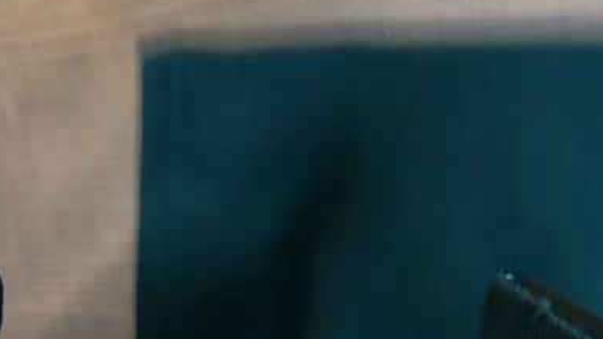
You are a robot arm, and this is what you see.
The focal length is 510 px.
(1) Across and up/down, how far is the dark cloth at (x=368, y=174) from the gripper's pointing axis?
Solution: 4.7 centimeters to the right, 3.6 centimeters down
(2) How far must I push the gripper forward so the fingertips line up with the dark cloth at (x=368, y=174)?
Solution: Roughly 9.4 centimeters
